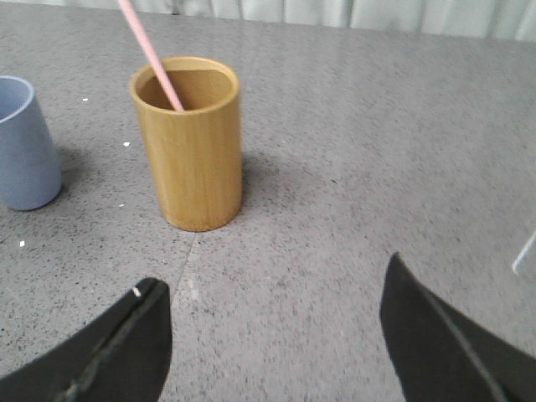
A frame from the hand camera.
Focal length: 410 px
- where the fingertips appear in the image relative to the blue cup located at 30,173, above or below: below
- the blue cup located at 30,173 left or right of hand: left
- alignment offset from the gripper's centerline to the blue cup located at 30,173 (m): left: 0.208 and down: 0.041
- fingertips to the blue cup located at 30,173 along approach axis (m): 0.243
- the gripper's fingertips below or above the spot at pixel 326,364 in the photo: above
